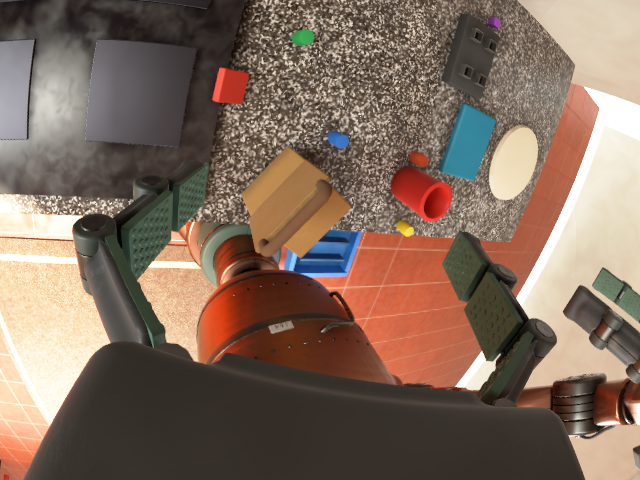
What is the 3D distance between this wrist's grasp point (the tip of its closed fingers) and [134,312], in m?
0.12

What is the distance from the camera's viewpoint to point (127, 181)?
52.2 cm

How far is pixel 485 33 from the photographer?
624 millimetres

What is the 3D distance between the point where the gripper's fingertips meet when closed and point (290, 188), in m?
0.33

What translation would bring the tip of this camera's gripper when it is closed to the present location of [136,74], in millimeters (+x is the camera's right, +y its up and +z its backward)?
(-311, 262, -262)

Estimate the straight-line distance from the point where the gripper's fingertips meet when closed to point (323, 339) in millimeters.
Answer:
459

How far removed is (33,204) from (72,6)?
0.38 metres

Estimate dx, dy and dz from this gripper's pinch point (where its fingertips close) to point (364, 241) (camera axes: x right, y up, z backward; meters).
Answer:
(0.287, -0.023, -1.971)

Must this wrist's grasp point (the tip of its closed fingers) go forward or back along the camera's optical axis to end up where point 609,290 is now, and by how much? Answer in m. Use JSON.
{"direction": "forward", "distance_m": 0.087}

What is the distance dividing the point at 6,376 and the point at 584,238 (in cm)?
606.1

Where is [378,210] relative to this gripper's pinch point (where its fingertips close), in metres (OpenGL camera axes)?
(0.141, 0.062, -0.644)

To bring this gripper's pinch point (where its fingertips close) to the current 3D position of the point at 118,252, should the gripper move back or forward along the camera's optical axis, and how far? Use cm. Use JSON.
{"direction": "back", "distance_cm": 8.7}

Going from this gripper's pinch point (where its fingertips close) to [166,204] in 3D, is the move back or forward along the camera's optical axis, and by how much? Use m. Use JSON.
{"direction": "back", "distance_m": 0.052}

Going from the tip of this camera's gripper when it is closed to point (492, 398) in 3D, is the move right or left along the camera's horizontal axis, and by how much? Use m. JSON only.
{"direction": "right", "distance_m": 0.040}

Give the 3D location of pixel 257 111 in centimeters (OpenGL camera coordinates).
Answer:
(-11.9, 24.4, -57.7)

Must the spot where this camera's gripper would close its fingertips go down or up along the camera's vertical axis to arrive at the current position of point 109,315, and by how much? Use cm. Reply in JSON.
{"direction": "down", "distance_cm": 3.3}

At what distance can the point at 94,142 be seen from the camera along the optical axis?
18.16 inches

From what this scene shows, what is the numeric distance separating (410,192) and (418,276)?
199.3 centimetres

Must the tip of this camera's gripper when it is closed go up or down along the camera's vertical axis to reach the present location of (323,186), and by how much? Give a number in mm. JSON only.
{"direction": "up", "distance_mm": 53}

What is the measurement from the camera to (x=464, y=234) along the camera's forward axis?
0.542ft
